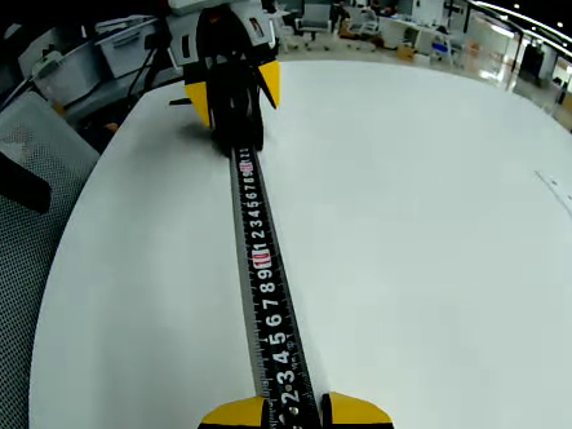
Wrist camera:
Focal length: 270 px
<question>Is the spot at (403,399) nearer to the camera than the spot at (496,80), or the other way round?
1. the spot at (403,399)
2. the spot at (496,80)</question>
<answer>1</answer>
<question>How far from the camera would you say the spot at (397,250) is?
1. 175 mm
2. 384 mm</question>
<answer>1</answer>
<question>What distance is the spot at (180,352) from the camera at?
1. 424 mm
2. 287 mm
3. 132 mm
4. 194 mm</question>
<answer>3</answer>
